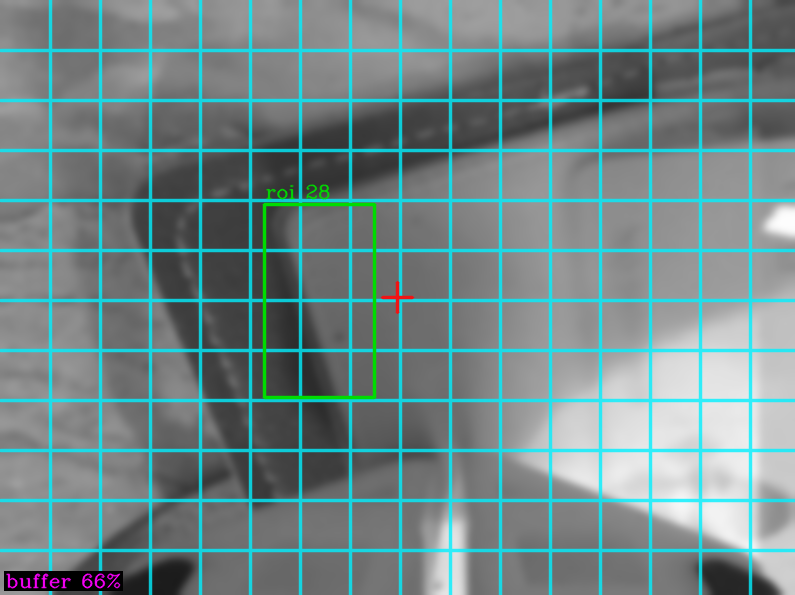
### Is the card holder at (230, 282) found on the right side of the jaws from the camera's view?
No.

